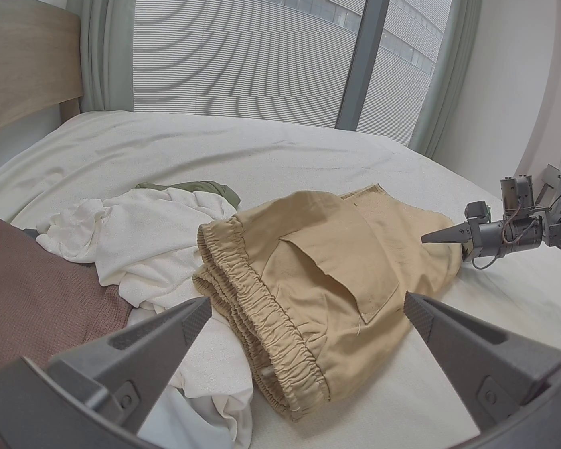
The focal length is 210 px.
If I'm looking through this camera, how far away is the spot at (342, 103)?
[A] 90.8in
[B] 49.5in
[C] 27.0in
[B] 49.5in
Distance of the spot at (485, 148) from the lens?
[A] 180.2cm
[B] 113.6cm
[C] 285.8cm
[B] 113.6cm
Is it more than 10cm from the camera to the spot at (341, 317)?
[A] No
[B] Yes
[B] Yes
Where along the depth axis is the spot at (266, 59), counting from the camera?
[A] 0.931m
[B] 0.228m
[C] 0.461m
[A] 0.931m
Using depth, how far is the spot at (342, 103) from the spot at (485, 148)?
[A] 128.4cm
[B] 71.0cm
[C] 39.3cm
[A] 128.4cm
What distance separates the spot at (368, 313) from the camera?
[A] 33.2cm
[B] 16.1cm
[B] 16.1cm
